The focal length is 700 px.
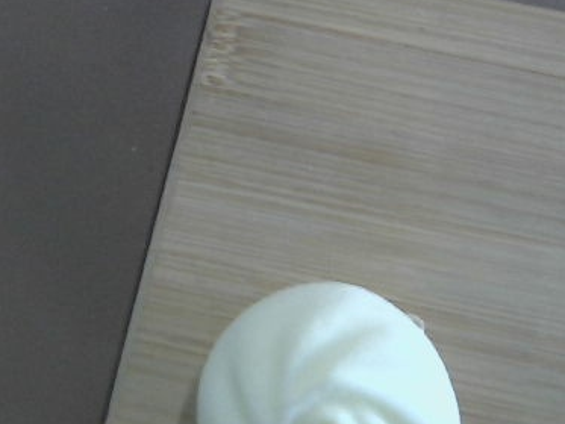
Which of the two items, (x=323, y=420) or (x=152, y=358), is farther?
(x=152, y=358)

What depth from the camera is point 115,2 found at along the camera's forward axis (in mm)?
206

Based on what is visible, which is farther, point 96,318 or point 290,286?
point 96,318

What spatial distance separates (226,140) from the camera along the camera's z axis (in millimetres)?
185

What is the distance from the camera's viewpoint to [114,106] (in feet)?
0.664

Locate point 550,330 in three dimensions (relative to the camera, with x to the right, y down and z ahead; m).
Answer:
(0.068, 0.030, 0.179)

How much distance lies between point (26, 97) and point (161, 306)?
76mm

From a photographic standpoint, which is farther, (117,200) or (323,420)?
(117,200)

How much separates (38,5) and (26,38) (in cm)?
1.1

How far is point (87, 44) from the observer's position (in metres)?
0.205

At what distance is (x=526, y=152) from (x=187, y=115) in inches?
3.59

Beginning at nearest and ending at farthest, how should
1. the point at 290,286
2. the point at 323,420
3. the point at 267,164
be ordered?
1. the point at 323,420
2. the point at 290,286
3. the point at 267,164

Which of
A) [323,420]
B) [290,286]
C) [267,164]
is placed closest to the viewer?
[323,420]

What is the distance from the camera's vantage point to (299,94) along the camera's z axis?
187 millimetres

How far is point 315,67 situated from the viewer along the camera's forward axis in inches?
7.40

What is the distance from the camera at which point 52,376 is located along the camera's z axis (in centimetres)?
19.3

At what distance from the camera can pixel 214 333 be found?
0.587ft

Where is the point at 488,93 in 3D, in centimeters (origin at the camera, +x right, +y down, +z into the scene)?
(5.6, -3.2, 18.7)

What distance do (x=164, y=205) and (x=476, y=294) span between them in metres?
0.084

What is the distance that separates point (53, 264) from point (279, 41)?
8.8 centimetres

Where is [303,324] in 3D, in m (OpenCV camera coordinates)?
(0.005, 0.024, 0.152)

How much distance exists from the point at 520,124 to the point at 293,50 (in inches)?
2.54

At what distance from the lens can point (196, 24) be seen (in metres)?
0.205
